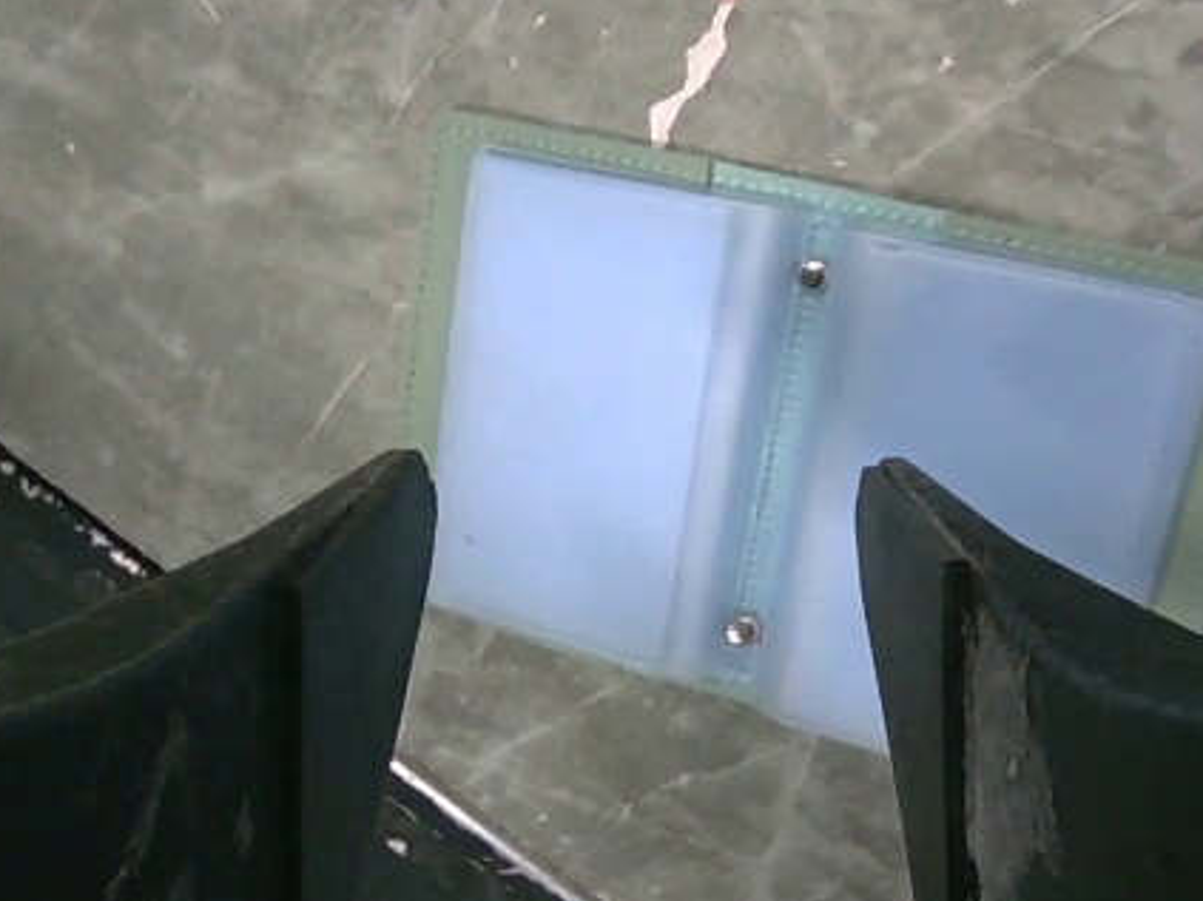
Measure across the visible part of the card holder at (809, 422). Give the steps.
Actual span ≈ 10.4 cm
Edge pixels: (818, 732), (928, 209)
Span in pixels = √((928 - 818)² + (732 - 209)²) = 534 px
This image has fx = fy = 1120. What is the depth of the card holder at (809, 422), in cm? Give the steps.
Depth = focal length · actual span / span in pixels = 1120 · 10.4 / 534 = 21.8 cm
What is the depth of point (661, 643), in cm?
22.5
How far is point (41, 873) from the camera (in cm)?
6.3
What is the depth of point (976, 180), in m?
0.19
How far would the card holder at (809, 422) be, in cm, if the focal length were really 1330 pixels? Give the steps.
Depth = focal length · actual span / span in pixels = 1330 · 10.4 / 534 = 25.9 cm
